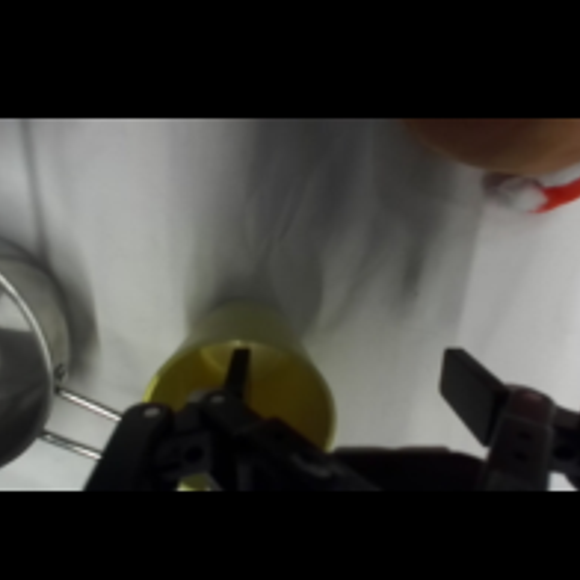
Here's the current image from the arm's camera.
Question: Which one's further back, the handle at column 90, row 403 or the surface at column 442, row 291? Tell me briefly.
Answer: That would be the surface at column 442, row 291.

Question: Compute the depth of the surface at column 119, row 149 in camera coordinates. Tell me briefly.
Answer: It's 0.191 metres away.

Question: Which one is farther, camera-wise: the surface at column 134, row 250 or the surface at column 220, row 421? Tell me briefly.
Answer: The surface at column 134, row 250 is further away.

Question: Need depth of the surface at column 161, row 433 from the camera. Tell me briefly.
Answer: 0.094 metres or so.

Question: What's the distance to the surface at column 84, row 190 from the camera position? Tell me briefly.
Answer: 0.195 metres or so.

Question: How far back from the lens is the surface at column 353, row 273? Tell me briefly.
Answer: Somewhere near 0.212 metres.

